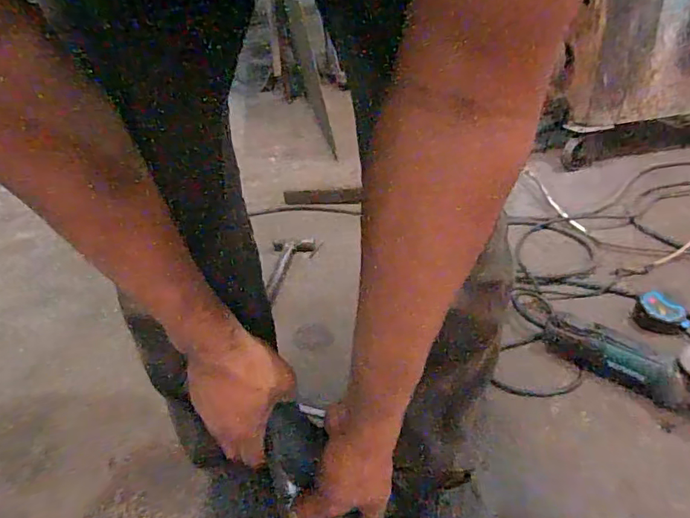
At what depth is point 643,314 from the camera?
923 millimetres

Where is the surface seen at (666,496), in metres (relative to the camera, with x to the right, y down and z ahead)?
(0.438, 0.325, 0.665)

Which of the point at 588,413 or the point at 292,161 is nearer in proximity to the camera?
the point at 588,413

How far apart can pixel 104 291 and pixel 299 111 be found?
1016 millimetres

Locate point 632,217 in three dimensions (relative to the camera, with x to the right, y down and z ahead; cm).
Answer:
(73.0, -10.5, 125.9)

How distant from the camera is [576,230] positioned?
1209 mm

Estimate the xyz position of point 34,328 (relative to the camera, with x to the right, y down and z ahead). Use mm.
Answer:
(-653, 146, 990)

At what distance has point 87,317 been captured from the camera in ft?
3.35

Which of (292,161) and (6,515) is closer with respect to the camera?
(6,515)

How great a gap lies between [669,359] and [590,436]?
178mm

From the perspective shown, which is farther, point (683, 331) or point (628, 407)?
point (683, 331)

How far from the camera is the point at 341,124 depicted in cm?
177.3

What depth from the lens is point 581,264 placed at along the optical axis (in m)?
1.12

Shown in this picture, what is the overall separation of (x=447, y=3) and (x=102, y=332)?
36.00 inches

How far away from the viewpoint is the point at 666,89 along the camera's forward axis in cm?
154.5

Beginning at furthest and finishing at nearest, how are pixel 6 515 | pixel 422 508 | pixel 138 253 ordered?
pixel 6 515
pixel 422 508
pixel 138 253

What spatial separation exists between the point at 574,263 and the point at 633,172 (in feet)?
1.36

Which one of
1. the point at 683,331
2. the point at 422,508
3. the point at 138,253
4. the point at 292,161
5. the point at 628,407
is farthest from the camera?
the point at 292,161

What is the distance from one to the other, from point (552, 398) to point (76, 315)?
3.123ft

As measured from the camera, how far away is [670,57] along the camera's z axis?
153.1cm

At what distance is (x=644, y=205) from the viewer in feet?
4.27

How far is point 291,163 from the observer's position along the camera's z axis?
1701 millimetres

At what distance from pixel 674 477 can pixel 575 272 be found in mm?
510
